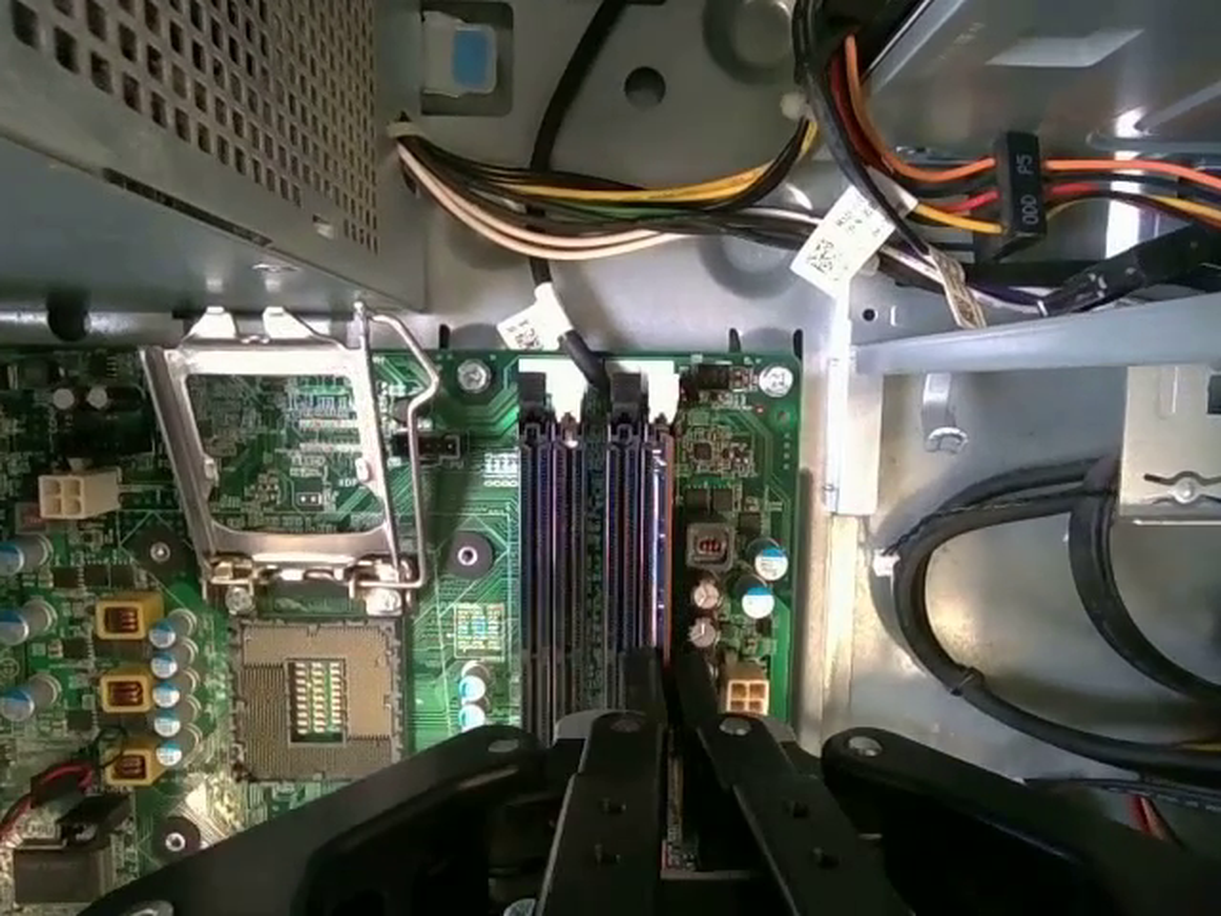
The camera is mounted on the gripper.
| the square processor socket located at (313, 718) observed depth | 18.8 cm |
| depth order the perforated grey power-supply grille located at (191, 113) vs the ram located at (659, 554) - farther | the ram |
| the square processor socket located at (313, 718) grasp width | 3.8 cm |
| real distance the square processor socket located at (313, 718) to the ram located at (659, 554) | 9.8 cm |
